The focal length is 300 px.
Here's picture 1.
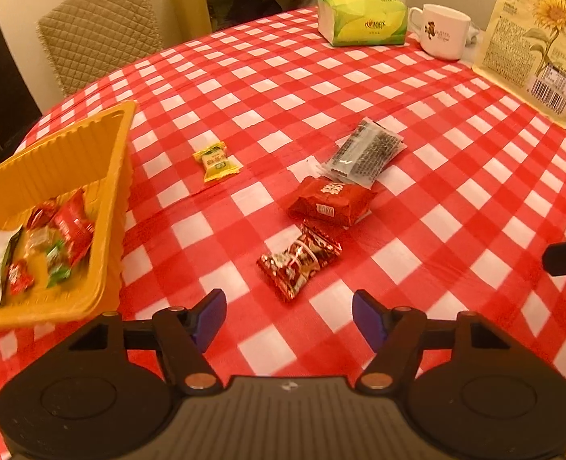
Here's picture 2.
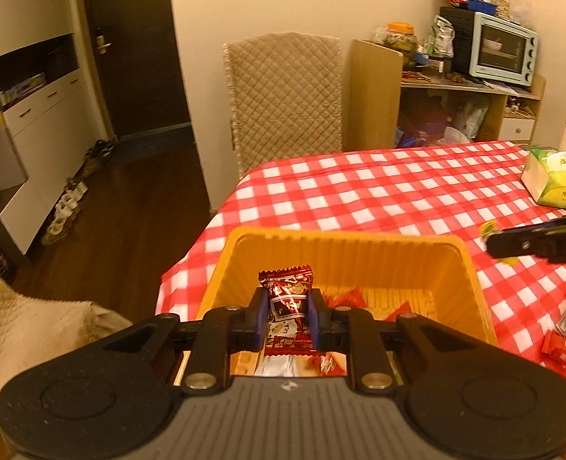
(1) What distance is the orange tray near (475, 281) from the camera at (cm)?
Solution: approximately 25.7 cm
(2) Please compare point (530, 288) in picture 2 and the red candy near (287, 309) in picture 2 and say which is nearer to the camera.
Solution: the red candy near (287, 309) in picture 2
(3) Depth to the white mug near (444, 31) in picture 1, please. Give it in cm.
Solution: approximately 34.1 cm
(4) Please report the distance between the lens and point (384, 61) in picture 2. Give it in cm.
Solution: approximately 90.0 cm
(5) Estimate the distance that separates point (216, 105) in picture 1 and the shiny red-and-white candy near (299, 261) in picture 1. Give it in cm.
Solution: approximately 24.1 cm
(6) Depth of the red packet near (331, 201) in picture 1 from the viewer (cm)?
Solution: approximately 20.3 cm
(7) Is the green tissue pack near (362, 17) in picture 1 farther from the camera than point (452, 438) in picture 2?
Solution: yes
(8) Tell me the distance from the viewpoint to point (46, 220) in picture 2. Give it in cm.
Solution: approximately 165.7 cm
